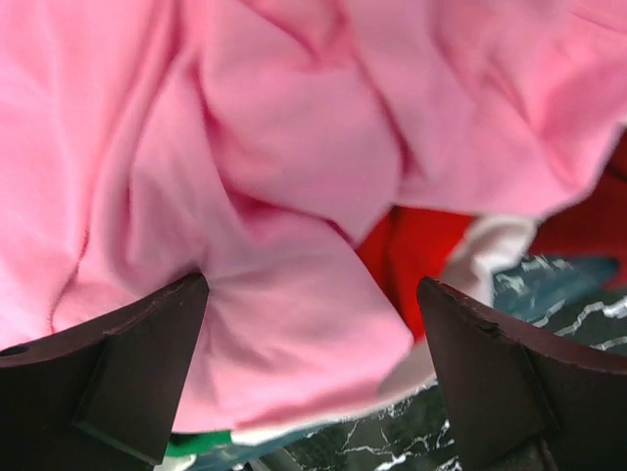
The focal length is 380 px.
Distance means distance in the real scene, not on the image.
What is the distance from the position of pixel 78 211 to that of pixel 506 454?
13.1cm

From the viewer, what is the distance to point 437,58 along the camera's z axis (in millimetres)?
104

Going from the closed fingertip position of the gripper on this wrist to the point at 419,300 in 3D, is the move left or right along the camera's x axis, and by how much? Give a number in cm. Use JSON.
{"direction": "right", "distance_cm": 4.4}

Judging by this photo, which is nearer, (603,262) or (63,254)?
(63,254)

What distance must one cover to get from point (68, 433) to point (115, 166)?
6.9cm

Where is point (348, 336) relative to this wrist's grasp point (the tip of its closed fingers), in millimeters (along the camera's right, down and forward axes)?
(15, 19, 3)

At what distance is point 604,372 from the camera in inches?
2.45

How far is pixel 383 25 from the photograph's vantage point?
0.097 meters

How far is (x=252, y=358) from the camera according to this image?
0.151 meters

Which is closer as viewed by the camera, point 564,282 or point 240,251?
point 240,251

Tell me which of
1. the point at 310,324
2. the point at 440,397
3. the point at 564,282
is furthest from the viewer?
the point at 440,397

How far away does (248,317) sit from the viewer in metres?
0.144

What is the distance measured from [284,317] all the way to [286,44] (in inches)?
3.62

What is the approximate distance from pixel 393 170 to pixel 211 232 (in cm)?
6.0

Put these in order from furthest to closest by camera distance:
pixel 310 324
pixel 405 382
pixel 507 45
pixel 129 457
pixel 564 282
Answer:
1. pixel 564 282
2. pixel 405 382
3. pixel 310 324
4. pixel 507 45
5. pixel 129 457

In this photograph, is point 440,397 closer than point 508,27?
No

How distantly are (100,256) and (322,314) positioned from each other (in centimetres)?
7.8

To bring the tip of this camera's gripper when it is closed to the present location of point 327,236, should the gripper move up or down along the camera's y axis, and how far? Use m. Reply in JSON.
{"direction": "up", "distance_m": 0.020}

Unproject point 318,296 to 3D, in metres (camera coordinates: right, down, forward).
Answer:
(0.001, 0.021, 0.142)

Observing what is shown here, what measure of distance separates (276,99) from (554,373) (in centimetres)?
8.9

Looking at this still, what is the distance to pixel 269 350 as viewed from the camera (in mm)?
150

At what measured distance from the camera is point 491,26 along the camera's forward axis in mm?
108

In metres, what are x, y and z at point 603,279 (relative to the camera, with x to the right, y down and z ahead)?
(0.136, 0.019, 0.177)

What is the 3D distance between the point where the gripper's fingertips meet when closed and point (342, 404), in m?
0.063

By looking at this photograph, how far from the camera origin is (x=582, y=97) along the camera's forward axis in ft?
0.411

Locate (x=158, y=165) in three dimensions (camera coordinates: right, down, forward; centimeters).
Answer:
(-4.5, -2.1, 10.9)

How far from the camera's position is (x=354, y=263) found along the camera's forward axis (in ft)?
0.452
